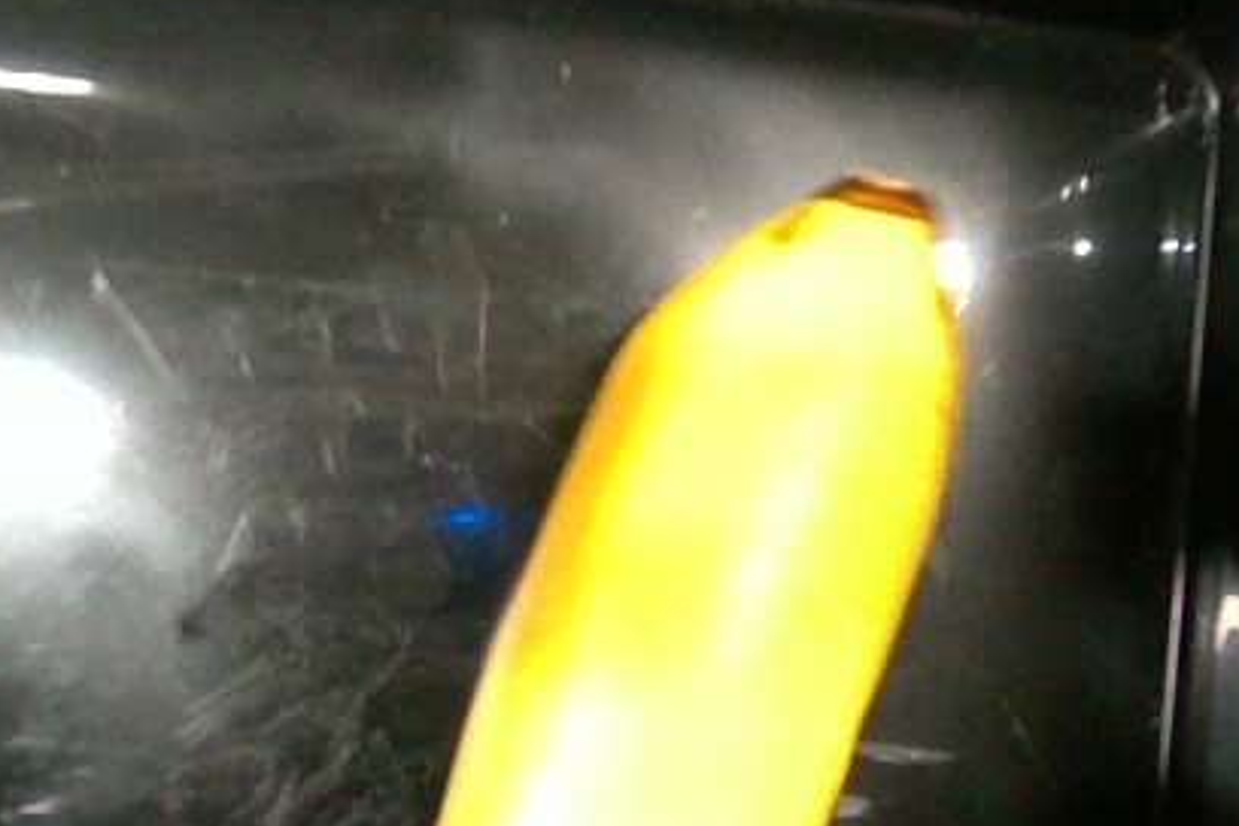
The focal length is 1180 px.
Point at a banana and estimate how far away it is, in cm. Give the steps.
Location: (693, 639)
Edges: (495, 637), (853, 744)
Size in the image = √((853 - 495)² + (744 - 637)²) = 374 px
Real size ≈ 3.6 cm
Distance = focal length · real size / size in the image = 1180 · 3.6 / 374 = 11.4 cm
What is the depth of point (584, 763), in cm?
10.2
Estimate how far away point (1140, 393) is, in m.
0.150
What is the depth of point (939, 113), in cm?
14.8
